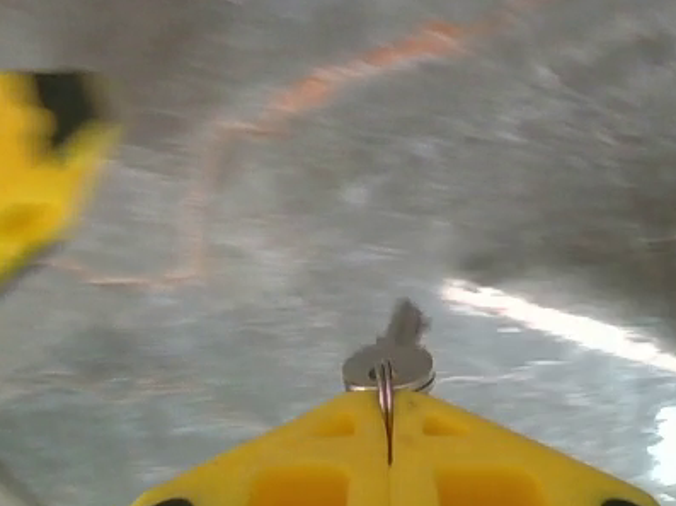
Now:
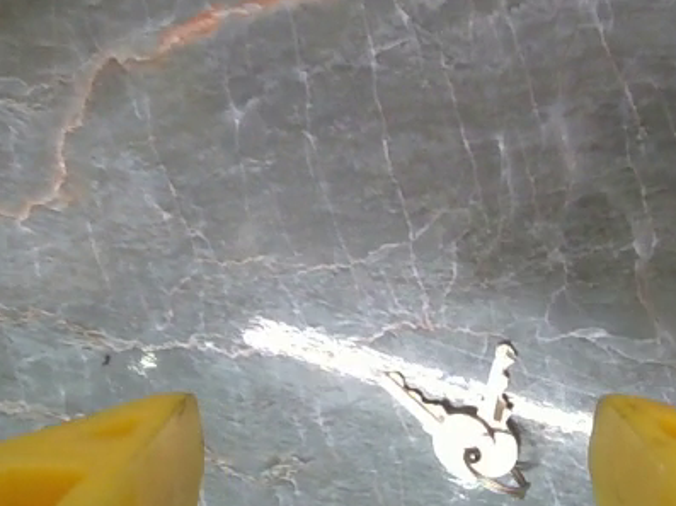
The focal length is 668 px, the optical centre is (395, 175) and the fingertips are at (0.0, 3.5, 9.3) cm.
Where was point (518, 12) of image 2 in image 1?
out of view
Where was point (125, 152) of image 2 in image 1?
[250, 230]
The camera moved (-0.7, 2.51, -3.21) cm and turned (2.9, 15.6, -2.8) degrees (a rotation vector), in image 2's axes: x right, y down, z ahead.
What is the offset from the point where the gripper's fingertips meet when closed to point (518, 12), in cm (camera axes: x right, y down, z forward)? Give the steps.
Match in image 1: out of view, so can't triangulate
Estimated depth ≈ 14.2 cm
Right of the camera = (x - centre x) * depth / focal length = (518 - 395) * 14.2 / 668 = 2.6 cm
Down from the camera = (y - centre y) * depth / focal length = (12 - 175) * 14.2 / 668 = -3.5 cm
From the fingertips = (right, down, depth) - fingertips = (2.6, -3.5, 14.2) - (0.0, 3.5, 9.3) = (2.6, -7.0, 4.9) cm
Would closing now pinch that exact spot? no
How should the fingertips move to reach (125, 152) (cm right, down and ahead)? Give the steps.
Match in image 1: (250, 230)
Lens distortion: small
With the camera's turn undone = (250, 230) rotated by (-2.9, -15.6, 2.8) degrees = (37, 259)
Disparity in y = 259 - 152 = 107 px
Pixels from centre = 259 - 175 = 84 px
Depth = (focal length * move down - pixels from centre * move ahead) / disparity = (668 * 2.51 - 84 * (-3.21)) / 107 = (1676.68 - (-269.64)) / 107 = 1946.32 / 107 = 18.2 cm
Right of the camera = (x - centre x) * depth / focal length = (125 - 395) * 18.2 / 668 = -7.4 cm
Down from the camera = (y - centre y) * depth / focal length = (152 - 175) * 18.2 / 668 = -0.6 cm
From the fingertips = (right, down, depth) - fingertips = (-7.4, -0.6, 18.2) - (0.0, 3.5, 9.3) = (-7.4, -4.1, 8.9) cm
Would closing now pinch that exact spot? no
